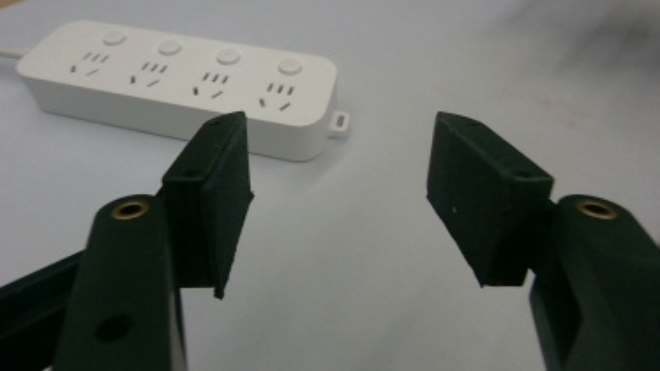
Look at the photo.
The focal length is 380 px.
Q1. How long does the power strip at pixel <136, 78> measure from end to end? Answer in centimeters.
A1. 21.5

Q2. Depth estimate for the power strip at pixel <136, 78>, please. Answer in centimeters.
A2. 23.8

